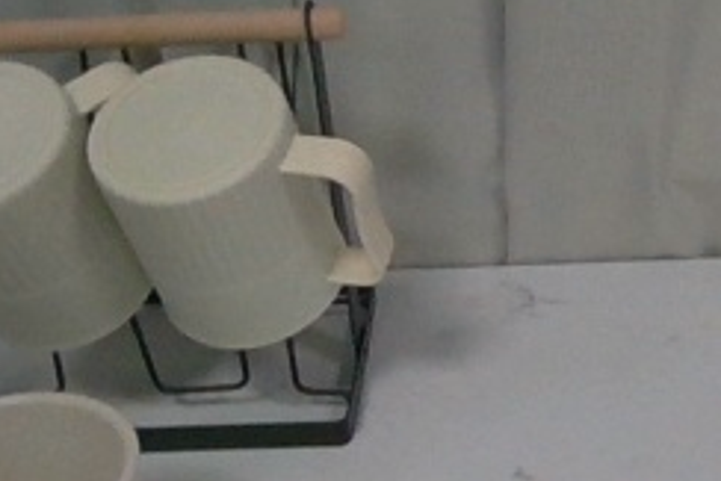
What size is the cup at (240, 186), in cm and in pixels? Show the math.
Actual size ~ 11.6 cm
Edge pixels: (175, 63), (313, 321)
Apparent size = sqrt((313 - 175)**2 + (321 - 63)**2) = 293 px
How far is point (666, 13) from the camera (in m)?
0.544
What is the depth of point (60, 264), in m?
0.444
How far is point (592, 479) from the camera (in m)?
0.499
